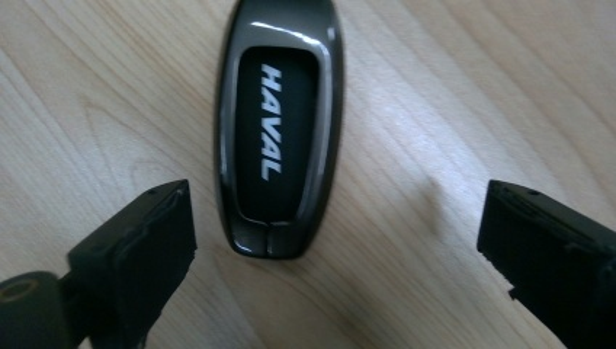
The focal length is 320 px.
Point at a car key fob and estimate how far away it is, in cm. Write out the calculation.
Location: (279, 111)
Edges: (216, 126), (339, 131)
Span in the image = sqrt((339 - 216)^2 + (131 - 126)^2) = 123 px
Actual span ≈ 3.9 cm
Distance = focal length * actual span / span in the image = 320 * 3.9 / 123 = 10.1 cm
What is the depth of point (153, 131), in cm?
11.6
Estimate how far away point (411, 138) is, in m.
0.114
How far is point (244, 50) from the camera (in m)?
0.097
